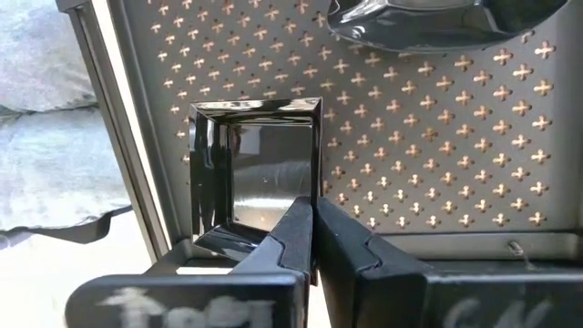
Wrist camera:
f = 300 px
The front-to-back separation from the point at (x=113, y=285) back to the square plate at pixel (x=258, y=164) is 9.8 centimeters.
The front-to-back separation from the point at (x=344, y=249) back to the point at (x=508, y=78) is 6.3 centimeters.
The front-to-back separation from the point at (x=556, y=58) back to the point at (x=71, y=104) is 34.2 centimeters.
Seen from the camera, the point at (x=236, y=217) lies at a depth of 13.7 centimeters.
